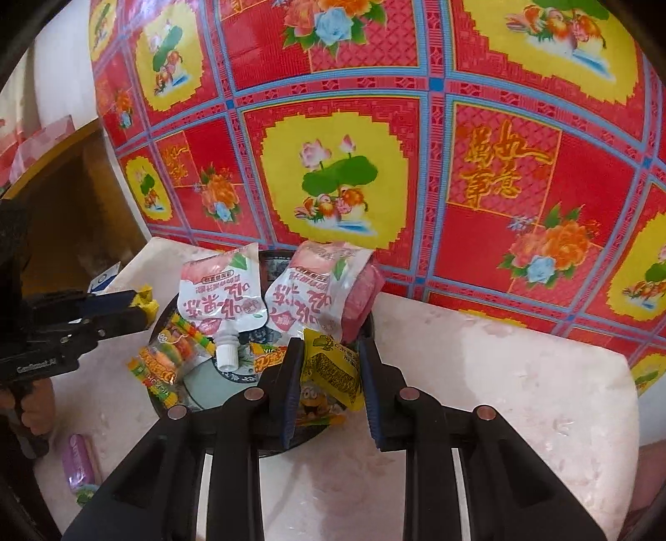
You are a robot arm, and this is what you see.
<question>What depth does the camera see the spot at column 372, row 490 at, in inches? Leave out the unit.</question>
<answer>4.0</answer>
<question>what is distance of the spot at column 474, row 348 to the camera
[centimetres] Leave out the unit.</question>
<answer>15.4</answer>
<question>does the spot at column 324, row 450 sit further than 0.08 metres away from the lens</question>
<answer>Yes.</answer>
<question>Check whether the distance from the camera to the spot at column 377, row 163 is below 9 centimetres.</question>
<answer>No.</answer>
